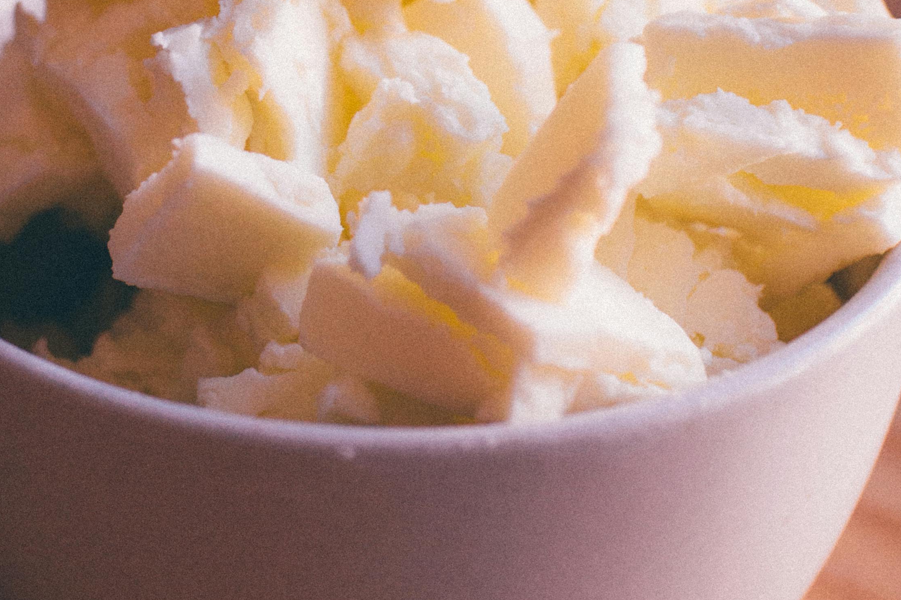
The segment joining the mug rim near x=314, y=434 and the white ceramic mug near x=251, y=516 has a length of 1.1cm.
